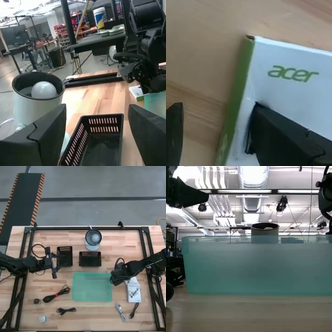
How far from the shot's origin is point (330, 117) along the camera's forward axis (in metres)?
0.12

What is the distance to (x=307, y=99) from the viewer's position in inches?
4.41

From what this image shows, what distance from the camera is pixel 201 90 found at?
0.10 metres

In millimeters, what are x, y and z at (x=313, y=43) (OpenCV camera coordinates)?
(28, -17, 108)

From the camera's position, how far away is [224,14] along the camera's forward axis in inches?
3.68

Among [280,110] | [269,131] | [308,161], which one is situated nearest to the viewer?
[308,161]

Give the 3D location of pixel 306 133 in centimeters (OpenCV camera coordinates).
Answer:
(1.8, 1.6, 8.0)

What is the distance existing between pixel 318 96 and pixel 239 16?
5.2cm

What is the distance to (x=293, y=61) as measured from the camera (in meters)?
0.10

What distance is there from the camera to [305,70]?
107mm

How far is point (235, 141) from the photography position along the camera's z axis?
0.11 metres

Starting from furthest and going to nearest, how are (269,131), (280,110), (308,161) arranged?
(280,110)
(269,131)
(308,161)

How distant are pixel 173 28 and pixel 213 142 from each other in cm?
5.8

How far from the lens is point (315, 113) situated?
0.379 ft

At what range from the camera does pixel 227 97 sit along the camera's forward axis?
10.6cm

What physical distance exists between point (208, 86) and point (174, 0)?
40 millimetres

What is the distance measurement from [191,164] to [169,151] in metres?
0.05

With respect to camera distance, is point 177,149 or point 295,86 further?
point 295,86

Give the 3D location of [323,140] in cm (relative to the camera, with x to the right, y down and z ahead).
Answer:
(2.2, 1.8, 7.6)

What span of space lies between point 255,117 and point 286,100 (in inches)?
0.67

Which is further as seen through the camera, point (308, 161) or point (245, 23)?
point (245, 23)
